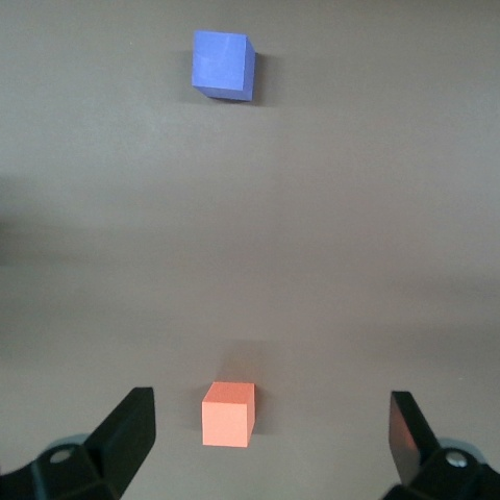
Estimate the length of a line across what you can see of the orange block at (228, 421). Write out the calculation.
True size ≈ 8.5 cm
Opposite edges: (228, 381), (228, 446)
Size in pixels = 446 - 381 = 65 px
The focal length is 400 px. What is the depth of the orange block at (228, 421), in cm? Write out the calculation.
Depth = focal length · true size / size in pixels = 400 · 8.5 / 65 = 52.3 cm
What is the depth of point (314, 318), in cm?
56.2
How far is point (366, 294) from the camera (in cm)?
55.3
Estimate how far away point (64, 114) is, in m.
0.529
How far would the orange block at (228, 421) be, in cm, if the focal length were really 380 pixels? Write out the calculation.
Depth = focal length · true size / size in pixels = 380 · 8.5 / 65 = 49.7 cm
